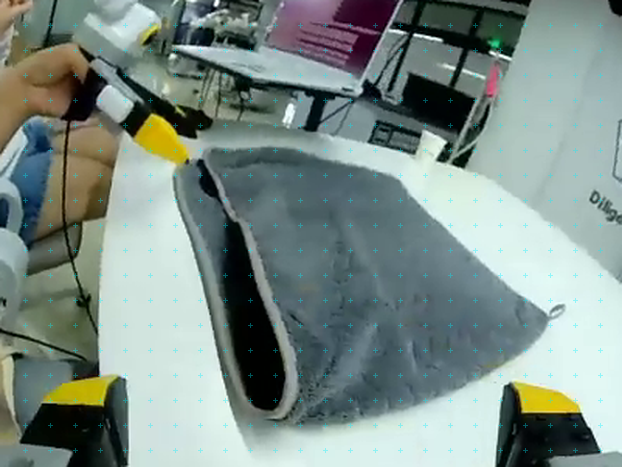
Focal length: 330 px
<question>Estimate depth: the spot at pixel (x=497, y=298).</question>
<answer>~32.4 cm</answer>
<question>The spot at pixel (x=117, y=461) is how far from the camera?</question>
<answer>~6.3 cm</answer>
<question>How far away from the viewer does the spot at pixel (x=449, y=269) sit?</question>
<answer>~34.8 cm</answer>
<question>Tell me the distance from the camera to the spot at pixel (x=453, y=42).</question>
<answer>~323.4 cm</answer>
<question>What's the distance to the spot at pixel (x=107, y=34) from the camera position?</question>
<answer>~21.1 cm</answer>
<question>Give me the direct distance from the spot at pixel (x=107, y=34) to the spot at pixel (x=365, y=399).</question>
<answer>~34.9 cm</answer>
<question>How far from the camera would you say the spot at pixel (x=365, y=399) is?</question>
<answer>~16.9 cm</answer>
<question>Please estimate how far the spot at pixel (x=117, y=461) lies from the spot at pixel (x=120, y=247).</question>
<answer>~19.6 cm</answer>
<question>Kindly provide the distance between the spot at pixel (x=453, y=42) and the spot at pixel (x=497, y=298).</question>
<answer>~407.9 cm</answer>
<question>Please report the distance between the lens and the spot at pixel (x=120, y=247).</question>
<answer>~22.6 cm</answer>
